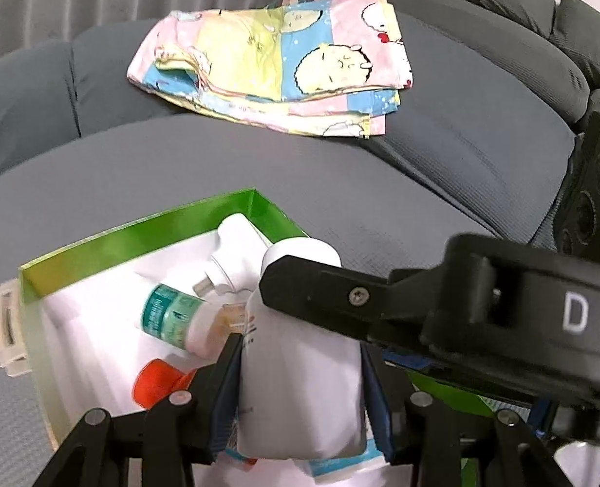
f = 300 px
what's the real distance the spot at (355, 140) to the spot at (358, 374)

Around 57.7cm, point to point.

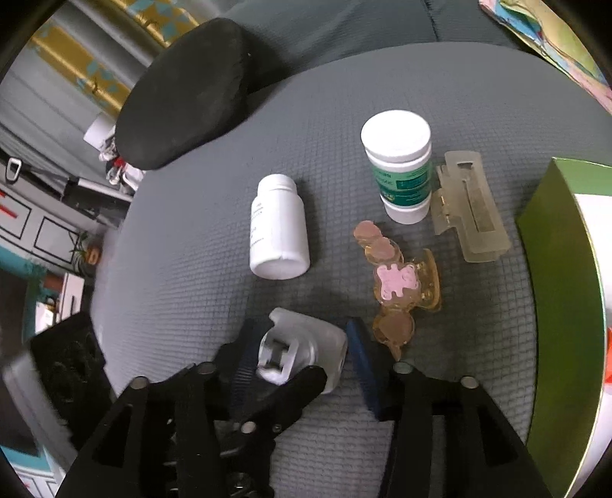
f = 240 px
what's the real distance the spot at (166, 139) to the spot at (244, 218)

Around 28.6cm, point to point.

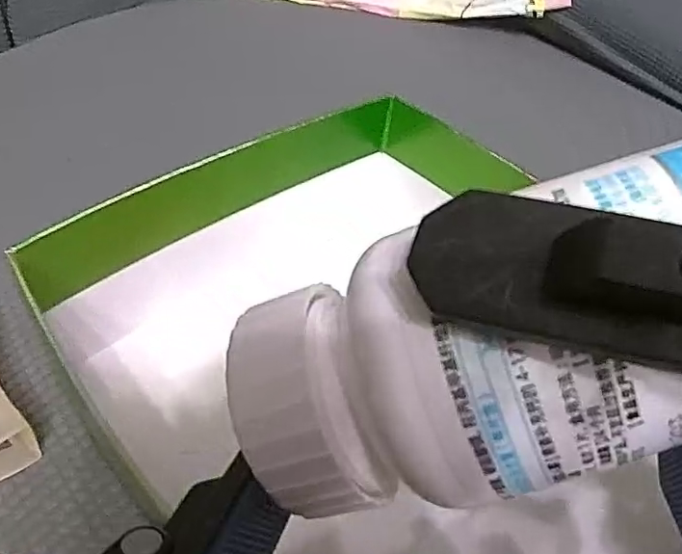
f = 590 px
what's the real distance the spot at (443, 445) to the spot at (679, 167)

Around 5.5cm, point to point.

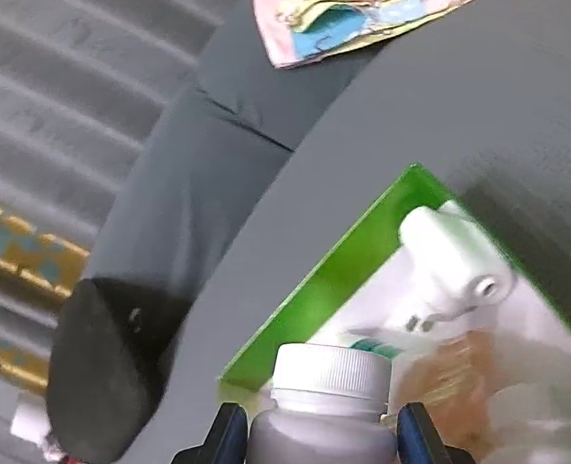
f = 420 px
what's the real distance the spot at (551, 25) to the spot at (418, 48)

Around 19.8cm, point to point.

